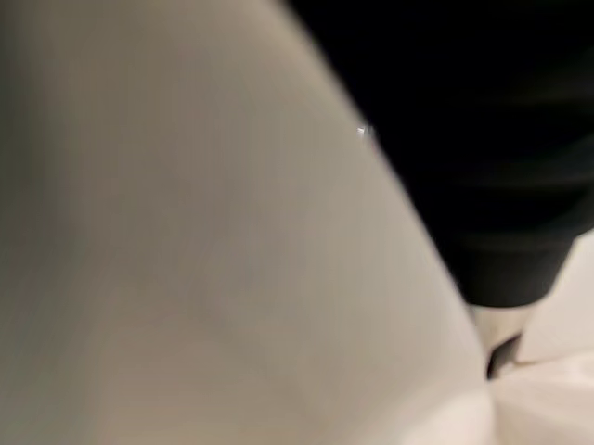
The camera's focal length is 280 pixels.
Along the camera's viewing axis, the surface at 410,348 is nine centimetres out.
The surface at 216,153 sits nine centimetres from the camera.
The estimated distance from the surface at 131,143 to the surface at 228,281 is five centimetres.
